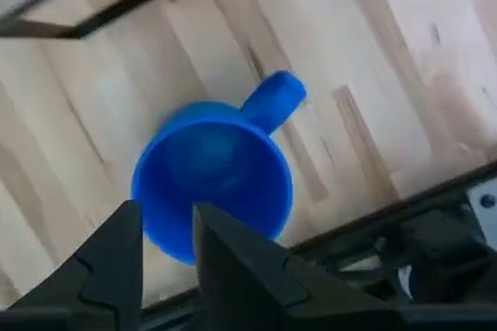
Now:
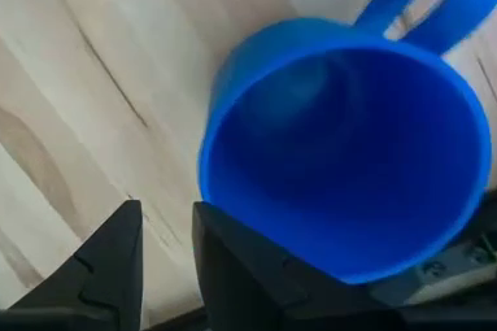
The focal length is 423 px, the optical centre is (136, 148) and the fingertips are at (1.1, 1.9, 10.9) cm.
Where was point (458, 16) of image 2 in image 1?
[280, 111]
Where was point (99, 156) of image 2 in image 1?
[67, 184]
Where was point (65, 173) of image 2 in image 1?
[40, 195]
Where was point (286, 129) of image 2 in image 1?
[199, 173]
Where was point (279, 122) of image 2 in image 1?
[195, 168]
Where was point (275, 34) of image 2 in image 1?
[192, 110]
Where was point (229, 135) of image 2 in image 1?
[156, 172]
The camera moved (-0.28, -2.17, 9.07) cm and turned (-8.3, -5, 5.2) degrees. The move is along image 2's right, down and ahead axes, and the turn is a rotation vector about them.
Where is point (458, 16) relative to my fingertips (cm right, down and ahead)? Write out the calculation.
Same point in image 1: (280, 111)
Lens distortion: small
Without the rotation = (280, 111) rotated by (8.3, 5, -5.2) degrees = (320, 30)
Shift in x = 320 - 458 = -138 px
Pixels from centre = 320 - 136 = 184 px
Depth = (focal length * move right - pixels from centre * move ahead) / shift = (423 * (-0.28) - 184 * 9.07) / (-138) = (-118.44 - 1668.88) / (-138) = -1787.32 / (-138) = 13.0 cm
Right of the camera ≈ 10.1 cm
Down from the camera ≈ -4.1 cm
Offset = (right, down, depth) - fingertips = (10.1, -4.1, 13.0) - (1.1, 1.9, 10.9) = (9.0, -6.0, 2.1) cm
Between the fingers? no
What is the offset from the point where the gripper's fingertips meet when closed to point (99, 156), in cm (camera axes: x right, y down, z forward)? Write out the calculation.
Same point in image 1: (67, 184)
Lens distortion: small
Without the rotation = (67, 184) rotated by (8.3, 5, -5.2) degrees = (105, 127)
Shift in y = 127 - 156 = -29 px
Pixels from centre = 127 - 148 = -21 px
Depth = (focal length * move down - pixels from centre * move ahead) / shift = (423 * (-2.17) - (-21) * 9.07) / (-29) = (-917.91 - (-190.47)) / (-29) = -727.44 / (-29) = 25.1 cm
Right of the camera = (x - centre x) * depth / focal length = (99 - 136) * 25.1 / 423 = -2.2 cm
Down from the camera = (y - centre y) * depth / focal length = (156 - 148) * 25.1 / 423 = 0.5 cm
Offset = (right, down, depth) - fingertips = (-2.2, 0.5, 25.1) - (1.1, 1.9, 10.9) = (-3.3, -1.4, 14.2) cm
Between the fingers? no
